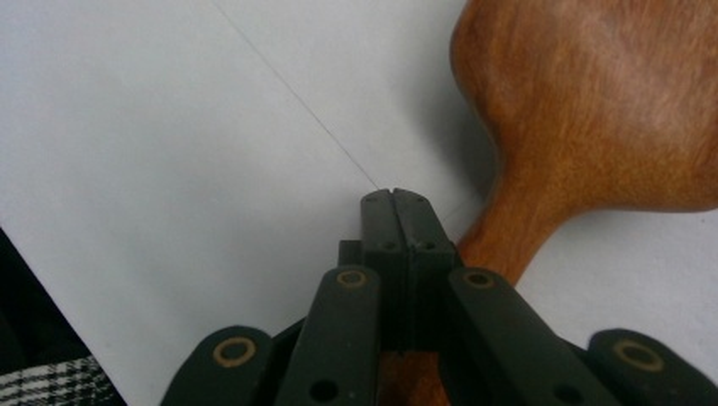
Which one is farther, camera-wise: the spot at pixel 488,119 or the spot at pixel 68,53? The spot at pixel 68,53
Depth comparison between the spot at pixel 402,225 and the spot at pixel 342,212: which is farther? The spot at pixel 342,212
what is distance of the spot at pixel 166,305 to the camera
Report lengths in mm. 123 millimetres
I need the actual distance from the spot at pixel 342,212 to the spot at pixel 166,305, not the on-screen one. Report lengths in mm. 67 millimetres
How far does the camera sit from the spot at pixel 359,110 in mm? 126 millimetres
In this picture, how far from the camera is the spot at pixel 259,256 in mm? 123 millimetres
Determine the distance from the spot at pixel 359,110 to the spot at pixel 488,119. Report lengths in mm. 48 millimetres
